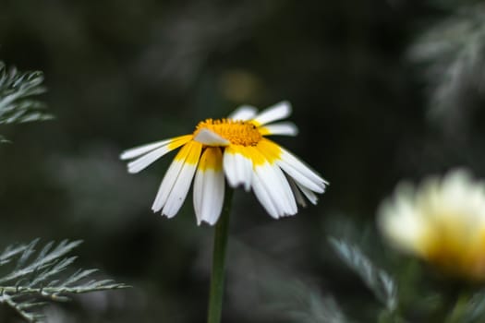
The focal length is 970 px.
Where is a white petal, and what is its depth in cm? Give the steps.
Location: (176, 180)
Opposite edges: (162, 213), (195, 142)
Span in pixels = sqrt((195 - 162)^2 + (213 - 142)^2) = 78 px
Physical span ≈ 1.8 cm
Distance = focal length * physical span / span in pixels = 970 * 1.8 / 78 = 22.4 cm
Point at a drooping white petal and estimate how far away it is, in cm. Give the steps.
Location: (209, 186)
Opposite edges: (207, 222), (212, 148)
Span in pixels = sqrt((212 - 207)^2 + (222 - 148)^2) = 74 px
Physical span ≈ 1.7 cm
Distance = focal length * physical span / span in pixels = 970 * 1.7 / 74 = 22.3 cm
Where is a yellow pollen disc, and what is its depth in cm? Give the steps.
Location: (233, 130)
Opposite edges: (197, 125), (261, 137)
Span in pixels = sqrt((261 - 197)^2 + (137 - 125)^2) = 65 px
Physical span ≈ 1.6 cm
Distance = focal length * physical span / span in pixels = 970 * 1.6 / 65 = 23.9 cm
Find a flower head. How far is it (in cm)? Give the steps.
Location: (233, 162)
Opposite edges: (129, 168), (323, 179)
Span in pixels = sqrt((323 - 129)^2 + (179 - 168)^2) = 194 px
Physical span ≈ 4.4 cm
Distance = focal length * physical span / span in pixels = 970 * 4.4 / 194 = 22.0 cm
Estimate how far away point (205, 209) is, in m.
0.209
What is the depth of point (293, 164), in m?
0.227
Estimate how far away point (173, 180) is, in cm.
22.1
